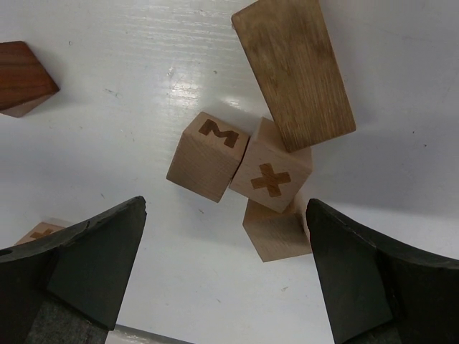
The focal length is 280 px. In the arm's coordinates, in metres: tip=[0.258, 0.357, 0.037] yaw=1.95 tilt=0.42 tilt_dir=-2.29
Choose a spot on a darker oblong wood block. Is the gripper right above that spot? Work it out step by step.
Darker oblong wood block: pixel (27, 85)
Spot straight below the gripper: (235, 181)
Error right in the image ≈ -0.103 m
Error up in the image ≈ 0.057 m
Image right, in the arm's axes = (cos(yaw), sin(yaw)) = (cos(1.95), sin(1.95)) = (-0.370, 0.929)
Image up, in the arm's axes = (-sin(yaw), cos(yaw)) = (-0.929, -0.370)
Move = error right × image right + error up × image up = -0.103 × (-0.370, 0.929) + 0.057 × (-0.929, -0.370) = (-0.015, -0.117) m
New position = tip + move = (0.258, 0.357) + (-0.015, -0.117) = (0.243, 0.240) m
Distance to move = √((-0.015)² + (-0.117)²) = 0.118 m
Lined up (within 0.02 m)? 0.118 ≥ 0.02, so no
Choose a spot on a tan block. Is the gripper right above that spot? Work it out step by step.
Tan block: pixel (209, 153)
Spot straight below the gripper: (235, 181)
Error right in the image ≈ -0.005 m
Error up in the image ≈ 0.032 m
Image right, in the arm's axes = (cos(yaw), sin(yaw)) = (cos(1.95), sin(1.95)) = (-0.370, 0.929)
Image up, in the arm's axes = (-sin(yaw), cos(yaw)) = (-0.929, -0.370)
Move = error right × image right + error up × image up = -0.005 × (-0.370, 0.929) + 0.032 × (-0.929, -0.370) = (-0.028, -0.016) m
New position = tip + move = (0.258, 0.357) + (-0.028, -0.016) = (0.230, 0.341) m
Distance to move = √((-0.028)² + (-0.016)²) = 0.032 m
Lined up (within 0.02 m)? 0.032 ≥ 0.02, so no
